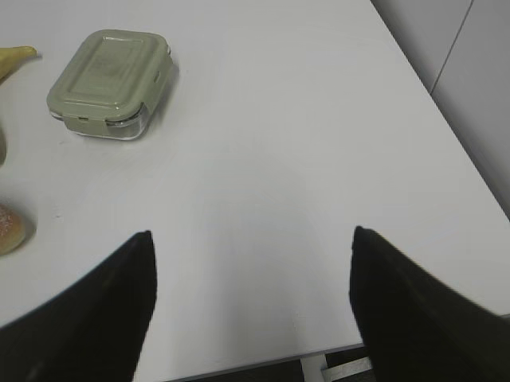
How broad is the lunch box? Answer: 0.108 m
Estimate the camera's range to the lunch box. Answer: 0.408 m
